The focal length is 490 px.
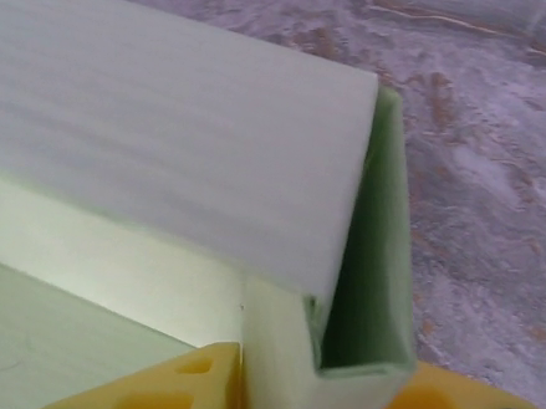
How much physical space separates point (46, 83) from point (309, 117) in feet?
0.16

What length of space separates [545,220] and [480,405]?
0.625 ft

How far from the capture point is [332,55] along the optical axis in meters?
0.26

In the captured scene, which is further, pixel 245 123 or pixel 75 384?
pixel 75 384

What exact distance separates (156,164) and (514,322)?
0.20 m

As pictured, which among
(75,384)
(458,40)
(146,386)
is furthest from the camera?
(458,40)

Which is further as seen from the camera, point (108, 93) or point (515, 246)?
point (515, 246)

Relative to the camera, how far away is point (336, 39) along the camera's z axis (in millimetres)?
257

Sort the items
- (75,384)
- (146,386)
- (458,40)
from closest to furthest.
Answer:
(146,386), (75,384), (458,40)

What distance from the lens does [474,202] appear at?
23.1cm

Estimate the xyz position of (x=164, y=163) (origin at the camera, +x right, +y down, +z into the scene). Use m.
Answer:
(-0.018, -0.007, 0.079)

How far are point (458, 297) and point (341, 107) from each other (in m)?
0.16

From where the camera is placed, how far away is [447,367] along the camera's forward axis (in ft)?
0.71

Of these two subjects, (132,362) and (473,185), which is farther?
(473,185)

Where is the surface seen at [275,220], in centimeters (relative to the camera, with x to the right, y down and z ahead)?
(0.0, 0.2, 7.4)

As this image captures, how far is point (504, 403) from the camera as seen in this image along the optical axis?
6.6 centimetres

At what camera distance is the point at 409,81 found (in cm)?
24.8

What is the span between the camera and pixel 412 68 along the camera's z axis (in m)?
0.25

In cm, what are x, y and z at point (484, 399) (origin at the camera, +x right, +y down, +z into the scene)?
(2.9, 2.7, 6.8)

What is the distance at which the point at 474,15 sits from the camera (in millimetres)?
254

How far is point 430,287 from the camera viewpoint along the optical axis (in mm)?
224

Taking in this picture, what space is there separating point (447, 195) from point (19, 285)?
0.18 metres

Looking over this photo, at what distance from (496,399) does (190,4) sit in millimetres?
258
